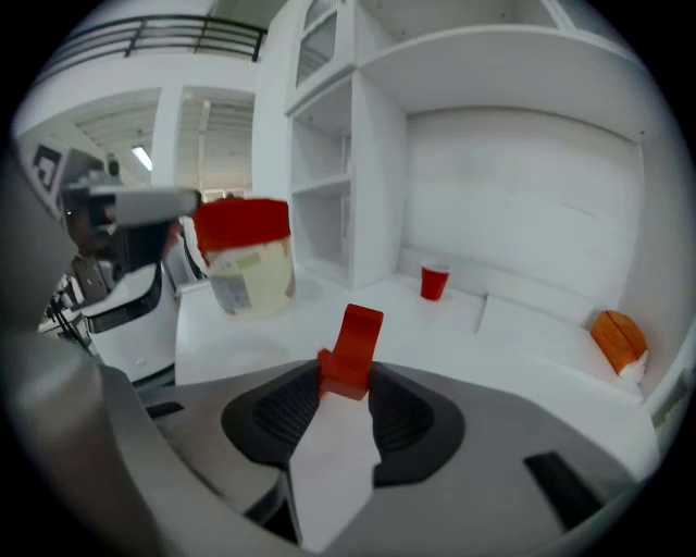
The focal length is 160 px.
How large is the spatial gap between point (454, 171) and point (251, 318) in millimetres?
562

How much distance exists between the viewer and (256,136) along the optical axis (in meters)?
1.122

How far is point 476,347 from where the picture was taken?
7.79 inches

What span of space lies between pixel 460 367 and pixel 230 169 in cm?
500.4

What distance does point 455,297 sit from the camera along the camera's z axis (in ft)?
1.134

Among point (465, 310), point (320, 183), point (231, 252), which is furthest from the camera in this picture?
point (320, 183)

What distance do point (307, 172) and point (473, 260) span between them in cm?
54.6

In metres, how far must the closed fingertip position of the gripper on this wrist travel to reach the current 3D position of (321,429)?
0.087

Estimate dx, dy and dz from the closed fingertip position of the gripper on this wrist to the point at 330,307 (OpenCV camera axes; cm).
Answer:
(-2.9, 0.2, 21.0)

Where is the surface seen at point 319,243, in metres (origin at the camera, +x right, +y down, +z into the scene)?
(-0.106, -0.130, 0.577)

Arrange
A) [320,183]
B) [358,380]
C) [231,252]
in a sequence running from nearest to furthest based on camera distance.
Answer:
1. [358,380]
2. [231,252]
3. [320,183]

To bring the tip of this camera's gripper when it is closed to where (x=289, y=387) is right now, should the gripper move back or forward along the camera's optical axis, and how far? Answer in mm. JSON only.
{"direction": "back", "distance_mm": 31}

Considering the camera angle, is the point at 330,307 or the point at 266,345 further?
the point at 330,307

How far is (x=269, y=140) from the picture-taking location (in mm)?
925

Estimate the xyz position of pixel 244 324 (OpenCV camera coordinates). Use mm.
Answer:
(-183, 80, 255)

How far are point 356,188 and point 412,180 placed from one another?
0.234 metres

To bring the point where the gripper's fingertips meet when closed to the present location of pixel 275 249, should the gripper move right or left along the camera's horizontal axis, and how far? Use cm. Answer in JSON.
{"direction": "left", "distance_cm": 11.5}

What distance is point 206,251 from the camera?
8.14 inches

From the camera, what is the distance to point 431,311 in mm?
297

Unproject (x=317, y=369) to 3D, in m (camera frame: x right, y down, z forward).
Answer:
(-0.021, 0.060, 0.101)

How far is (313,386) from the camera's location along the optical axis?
3.81 inches

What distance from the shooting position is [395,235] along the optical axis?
450mm

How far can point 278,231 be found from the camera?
258mm

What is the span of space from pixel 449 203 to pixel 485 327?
1.033 feet

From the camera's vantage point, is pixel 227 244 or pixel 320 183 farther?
pixel 320 183

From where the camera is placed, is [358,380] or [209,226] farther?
[209,226]

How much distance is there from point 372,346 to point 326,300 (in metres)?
0.241
